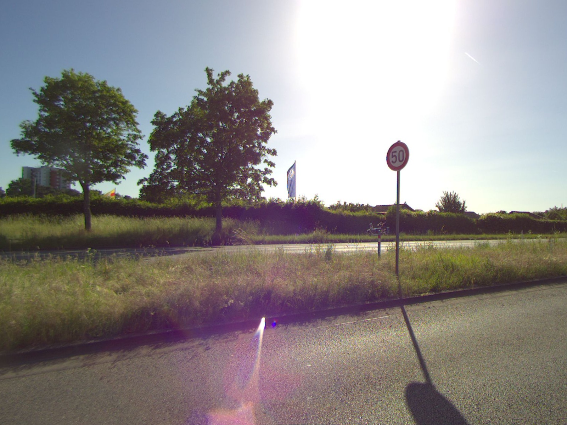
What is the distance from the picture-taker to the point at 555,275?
8.83m

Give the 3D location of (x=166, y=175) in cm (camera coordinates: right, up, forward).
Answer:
(-981, 294, 2993)

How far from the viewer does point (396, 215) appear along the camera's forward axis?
36921 millimetres

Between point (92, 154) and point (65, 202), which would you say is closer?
point (92, 154)

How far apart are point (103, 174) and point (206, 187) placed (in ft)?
24.1

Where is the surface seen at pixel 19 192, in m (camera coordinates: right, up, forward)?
(-23.82, 1.76, 33.04)

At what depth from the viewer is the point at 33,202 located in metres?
32.7

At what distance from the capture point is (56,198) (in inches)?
1328

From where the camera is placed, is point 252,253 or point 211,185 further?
point 211,185

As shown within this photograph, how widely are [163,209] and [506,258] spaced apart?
114 feet

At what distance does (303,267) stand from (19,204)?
113ft

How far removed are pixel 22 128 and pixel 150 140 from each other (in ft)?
23.0

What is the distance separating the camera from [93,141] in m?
22.0

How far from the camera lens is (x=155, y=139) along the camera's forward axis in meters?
25.4

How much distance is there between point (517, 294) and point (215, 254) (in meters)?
6.47

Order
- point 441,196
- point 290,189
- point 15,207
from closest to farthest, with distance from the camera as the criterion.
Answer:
point 15,207 → point 290,189 → point 441,196

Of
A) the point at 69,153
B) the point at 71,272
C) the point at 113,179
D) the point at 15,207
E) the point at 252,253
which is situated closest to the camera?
the point at 71,272

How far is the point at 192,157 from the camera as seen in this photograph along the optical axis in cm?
2901

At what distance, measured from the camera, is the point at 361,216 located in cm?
3495

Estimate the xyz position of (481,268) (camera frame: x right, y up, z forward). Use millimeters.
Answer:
(4649, -1262, 7906)

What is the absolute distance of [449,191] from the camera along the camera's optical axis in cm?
4723

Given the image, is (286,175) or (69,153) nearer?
(69,153)

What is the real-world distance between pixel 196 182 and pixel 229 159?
333cm
